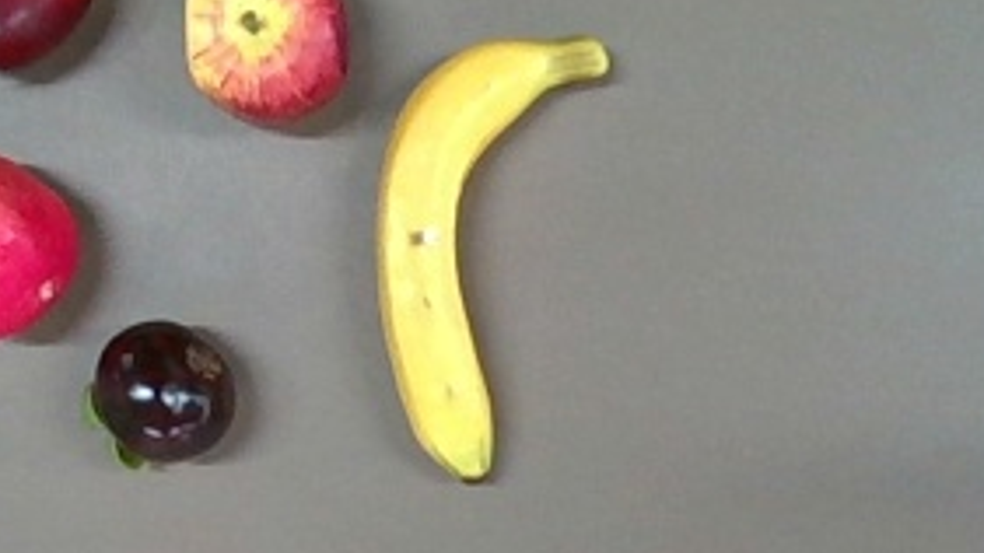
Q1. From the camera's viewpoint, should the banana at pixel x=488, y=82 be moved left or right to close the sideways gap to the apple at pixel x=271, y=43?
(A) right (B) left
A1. B

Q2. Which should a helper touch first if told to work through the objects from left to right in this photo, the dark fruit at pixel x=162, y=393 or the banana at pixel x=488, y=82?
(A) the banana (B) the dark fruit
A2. B

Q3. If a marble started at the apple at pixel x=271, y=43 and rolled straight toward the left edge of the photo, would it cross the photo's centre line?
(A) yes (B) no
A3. B

